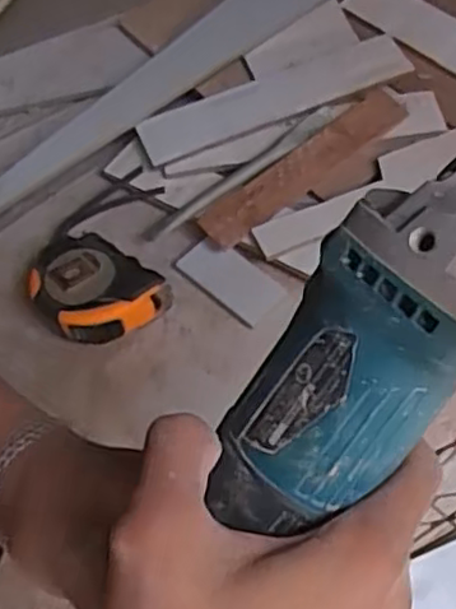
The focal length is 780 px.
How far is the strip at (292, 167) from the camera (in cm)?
66.6
